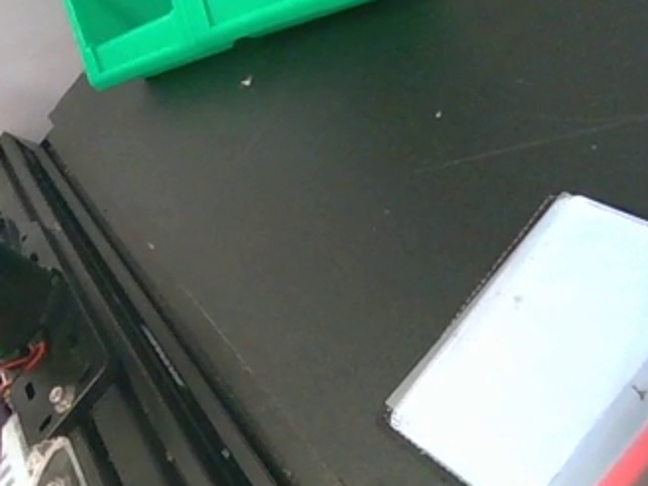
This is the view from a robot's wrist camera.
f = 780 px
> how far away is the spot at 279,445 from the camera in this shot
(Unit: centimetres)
30.4 cm
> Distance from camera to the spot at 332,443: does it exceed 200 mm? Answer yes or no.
yes
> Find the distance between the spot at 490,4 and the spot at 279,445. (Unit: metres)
0.216 m
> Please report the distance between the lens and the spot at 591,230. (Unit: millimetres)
260 mm
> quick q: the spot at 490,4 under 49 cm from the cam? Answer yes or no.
yes
